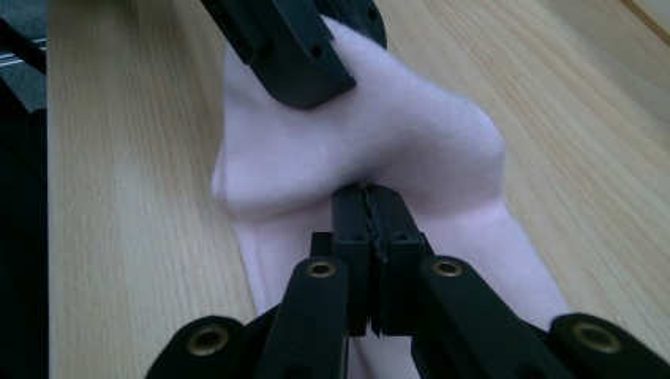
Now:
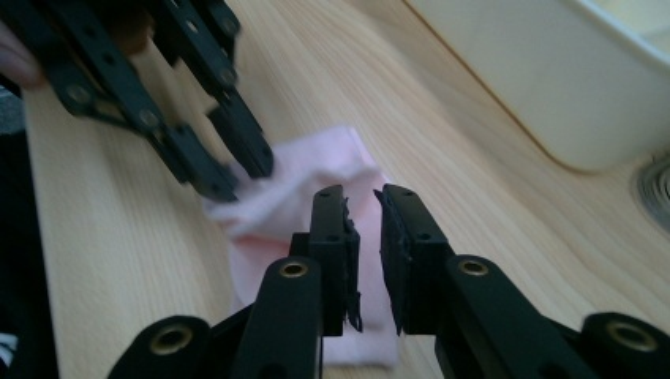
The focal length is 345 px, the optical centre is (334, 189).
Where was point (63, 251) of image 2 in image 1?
[79, 340]
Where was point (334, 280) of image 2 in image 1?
on the gripper
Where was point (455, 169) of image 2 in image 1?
out of view
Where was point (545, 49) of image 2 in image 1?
out of view
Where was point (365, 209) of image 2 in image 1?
hidden
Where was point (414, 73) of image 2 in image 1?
[604, 68]
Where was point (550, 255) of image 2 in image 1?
out of view
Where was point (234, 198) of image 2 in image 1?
moved
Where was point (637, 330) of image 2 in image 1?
on the gripper
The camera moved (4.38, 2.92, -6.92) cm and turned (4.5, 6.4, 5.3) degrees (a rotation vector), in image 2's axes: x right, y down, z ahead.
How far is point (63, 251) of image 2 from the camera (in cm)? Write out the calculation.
Match in image 1: (79, 340)
Lens distortion: small
Corrected for the turn = (79, 340) rotated by (-4.5, -6.4, -5.3) degrees = (19, 419)
Shift in y = 419 − 251 = 168 px
Pixels from centre = 419 − 189 = 230 px
Depth = (focal length × move down − pixels from centre × move ahead) ÷ shift = (345 × 2.92 − 230 × (-6.92)) ÷ 168 = (1007.4 − (-1591.6)) ÷ 168 = 2599 ÷ 168 = 15.5 cm
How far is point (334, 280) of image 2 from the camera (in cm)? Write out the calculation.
Match in image 1: it moves with the camera, so can't triangulate
Estimated depth ≈ 6.8 cm
